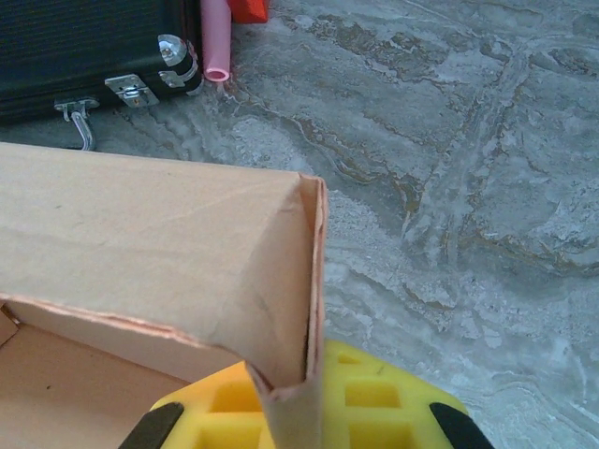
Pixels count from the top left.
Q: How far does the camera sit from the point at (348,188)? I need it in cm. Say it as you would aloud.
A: twenty-nine centimetres
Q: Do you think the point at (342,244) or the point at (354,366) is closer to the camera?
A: the point at (354,366)
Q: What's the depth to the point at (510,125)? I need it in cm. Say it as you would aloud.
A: twenty-nine centimetres
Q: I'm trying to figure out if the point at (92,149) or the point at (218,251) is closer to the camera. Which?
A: the point at (218,251)
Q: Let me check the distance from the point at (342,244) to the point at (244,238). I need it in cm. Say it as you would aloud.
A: twenty-two centimetres
